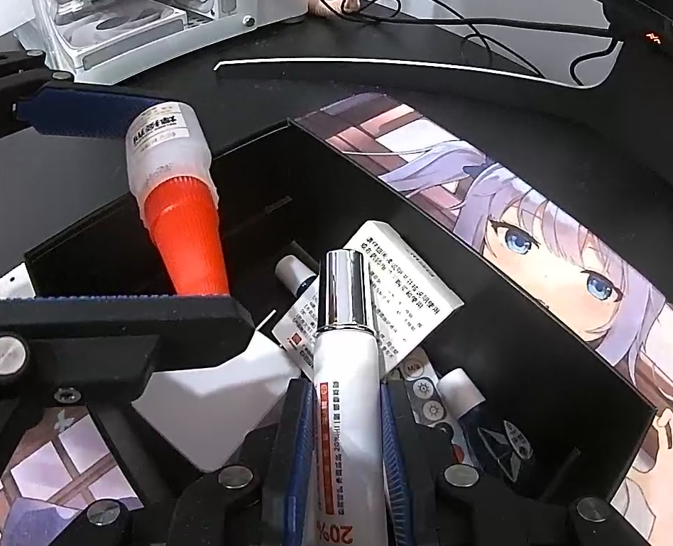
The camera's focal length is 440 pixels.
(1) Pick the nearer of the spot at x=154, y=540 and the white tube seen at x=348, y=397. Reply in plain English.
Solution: The spot at x=154, y=540.
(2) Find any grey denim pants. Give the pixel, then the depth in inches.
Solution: This photo doesn't show any grey denim pants.
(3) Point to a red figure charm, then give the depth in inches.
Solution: I don't see a red figure charm.
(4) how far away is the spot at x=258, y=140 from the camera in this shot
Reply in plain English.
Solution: Roughly 6.5 inches.
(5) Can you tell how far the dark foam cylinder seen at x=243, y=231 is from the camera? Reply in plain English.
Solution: I don't see a dark foam cylinder.
